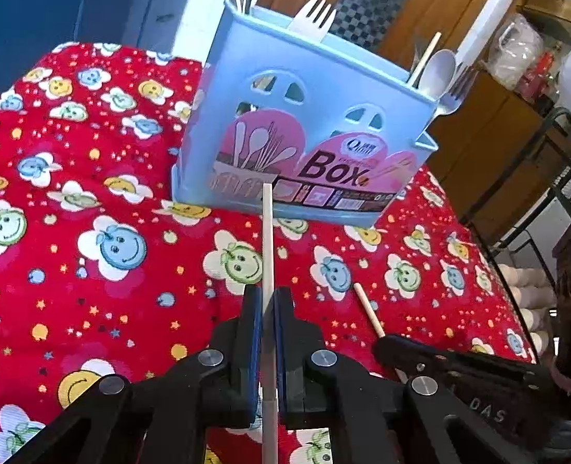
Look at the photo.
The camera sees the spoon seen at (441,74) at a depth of 233mm.
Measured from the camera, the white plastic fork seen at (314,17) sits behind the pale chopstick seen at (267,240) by 41mm.
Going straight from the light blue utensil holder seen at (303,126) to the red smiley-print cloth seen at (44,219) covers 164mm.
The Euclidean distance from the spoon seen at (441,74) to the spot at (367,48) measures 1178mm.
